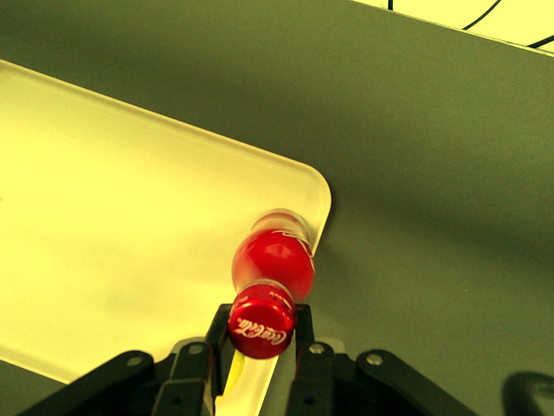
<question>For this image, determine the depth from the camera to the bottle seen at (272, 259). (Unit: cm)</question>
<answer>18.8</answer>
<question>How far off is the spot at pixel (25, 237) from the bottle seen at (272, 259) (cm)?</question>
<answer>28.4</answer>
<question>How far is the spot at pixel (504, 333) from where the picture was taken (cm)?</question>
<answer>31.6</answer>
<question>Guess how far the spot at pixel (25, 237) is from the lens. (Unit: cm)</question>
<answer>32.6</answer>
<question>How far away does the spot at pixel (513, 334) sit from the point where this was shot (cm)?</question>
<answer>31.6</answer>
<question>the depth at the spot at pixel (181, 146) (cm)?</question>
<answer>32.8</answer>
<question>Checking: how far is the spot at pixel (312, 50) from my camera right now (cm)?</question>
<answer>32.9</answer>
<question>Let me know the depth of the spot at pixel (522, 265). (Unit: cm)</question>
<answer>31.9</answer>
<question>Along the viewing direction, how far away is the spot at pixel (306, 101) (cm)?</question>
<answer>32.8</answer>
